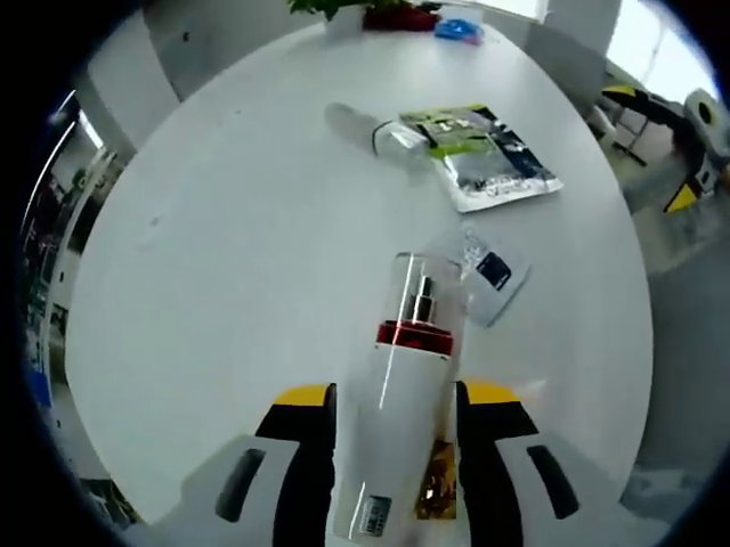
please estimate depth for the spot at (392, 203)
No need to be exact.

7 in

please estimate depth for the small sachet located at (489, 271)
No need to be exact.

6 in

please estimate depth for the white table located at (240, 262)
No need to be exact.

7 in

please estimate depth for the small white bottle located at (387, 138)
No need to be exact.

7 in

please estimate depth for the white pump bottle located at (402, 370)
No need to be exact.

4 in

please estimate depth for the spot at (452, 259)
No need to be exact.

6 in

